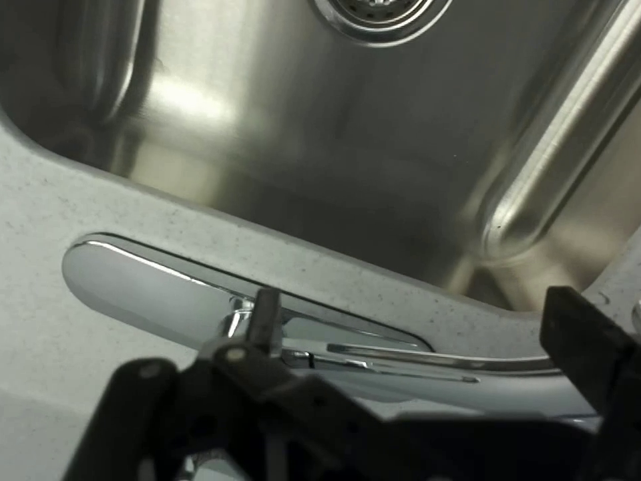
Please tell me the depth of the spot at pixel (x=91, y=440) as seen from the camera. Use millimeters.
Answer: 88
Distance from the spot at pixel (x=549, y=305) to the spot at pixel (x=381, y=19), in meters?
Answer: 0.303
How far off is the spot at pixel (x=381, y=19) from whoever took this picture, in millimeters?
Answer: 387
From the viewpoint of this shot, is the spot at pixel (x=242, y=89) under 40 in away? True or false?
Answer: true
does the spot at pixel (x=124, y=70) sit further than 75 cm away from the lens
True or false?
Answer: false
